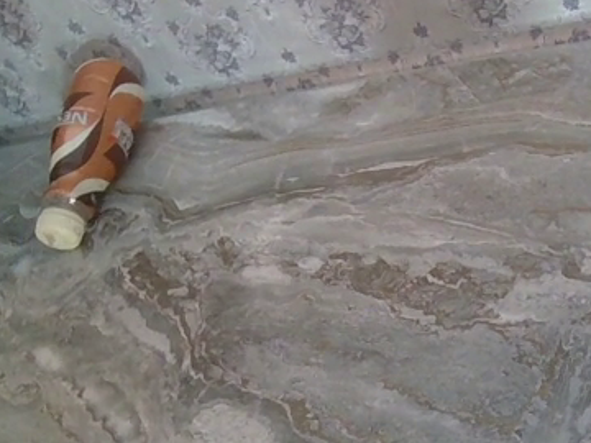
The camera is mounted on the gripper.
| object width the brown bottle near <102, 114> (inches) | 2 |
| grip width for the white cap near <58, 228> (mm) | 34 |
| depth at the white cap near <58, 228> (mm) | 477 |
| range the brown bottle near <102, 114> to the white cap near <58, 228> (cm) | 10 |
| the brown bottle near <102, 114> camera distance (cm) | 51 |
